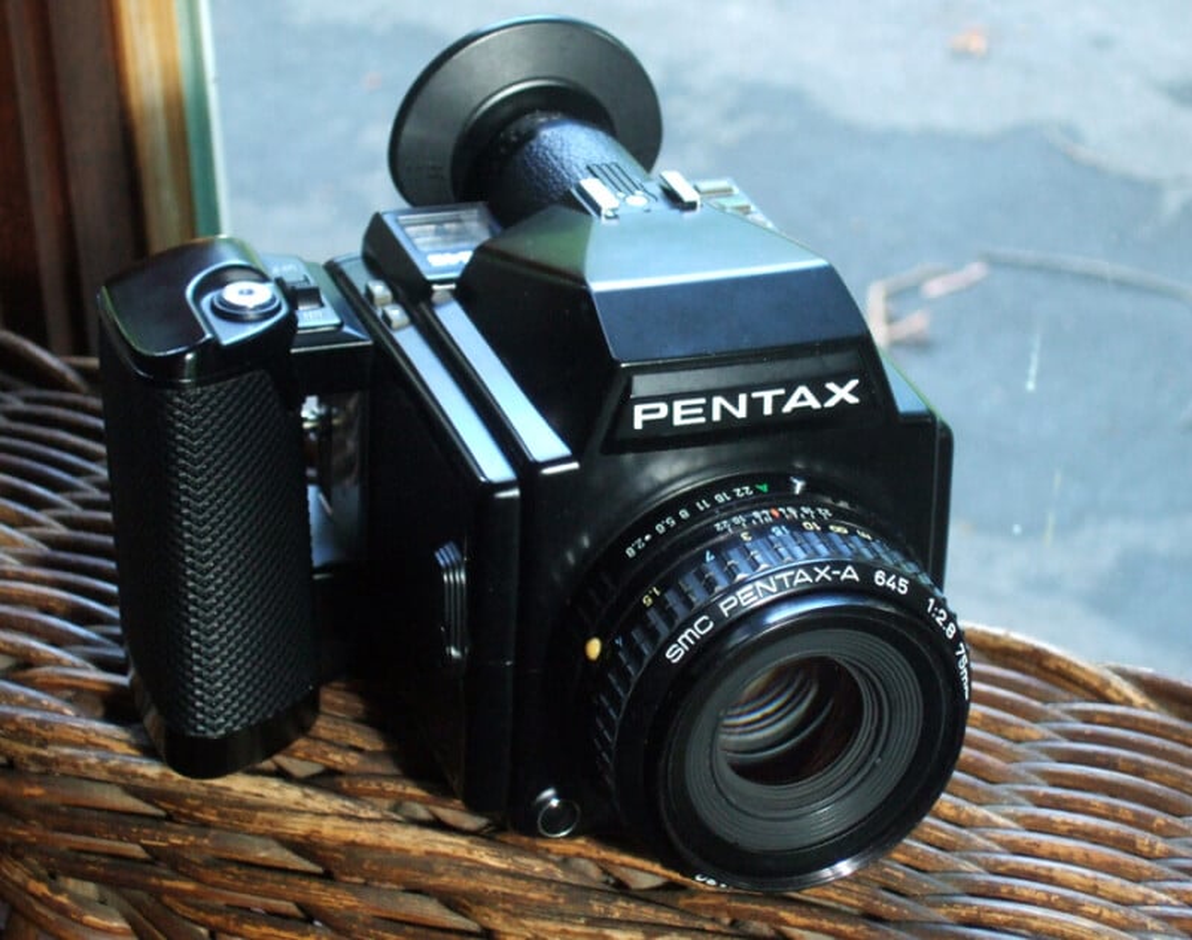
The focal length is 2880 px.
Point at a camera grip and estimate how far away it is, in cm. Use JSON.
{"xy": [212, 562], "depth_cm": 60.3}
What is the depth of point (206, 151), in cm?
80.4
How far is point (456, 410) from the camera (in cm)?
59.9
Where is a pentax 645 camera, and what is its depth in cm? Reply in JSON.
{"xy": [547, 489], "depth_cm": 57.8}
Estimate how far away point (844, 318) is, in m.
0.59
